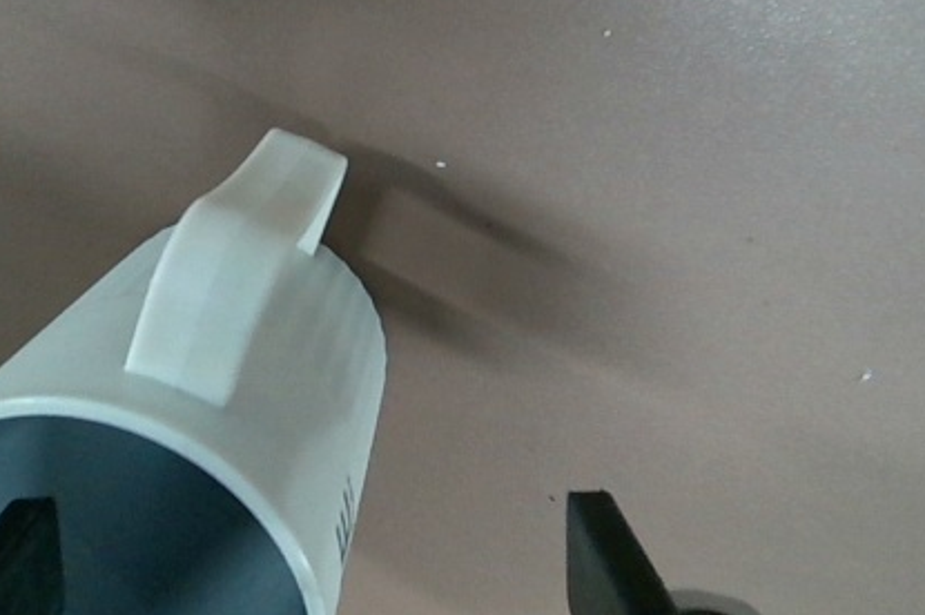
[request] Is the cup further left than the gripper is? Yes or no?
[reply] Yes.
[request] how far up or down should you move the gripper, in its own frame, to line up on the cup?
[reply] 27 millimetres up.
